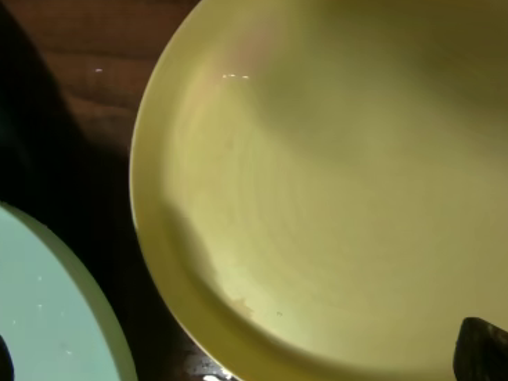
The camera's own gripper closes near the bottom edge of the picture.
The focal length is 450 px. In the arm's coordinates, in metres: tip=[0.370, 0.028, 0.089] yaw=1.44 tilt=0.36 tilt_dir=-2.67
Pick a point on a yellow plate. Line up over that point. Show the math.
Yellow plate: pixel (400, 153)
Going straight down, the gripper lands at: (270, 252)
Offset right in the image ~ 0.049 m
Offset up in the image ~ 0.043 m
Image right, in the arm's axes = (cos(yaw), sin(yaw)) = (cos(1.44), sin(1.44)) = (0.130, 0.991)
Image up, in the arm's axes = (-sin(yaw), cos(yaw)) = (-0.991, 0.130)
Move = offset right * image right + offset up * image up = 0.049 * (0.130, 0.991) + 0.043 * (-0.991, 0.130) = (-0.036, 0.054) m
Target = tip + move = (0.370, 0.028) + (-0.036, 0.054) = (0.334, 0.082) m
Length of the move = sqrt((-0.036)**2 + 0.054**2) = 0.065 m
Lined up already (within 0.02 m)? 0.065 >= 0.02, so no
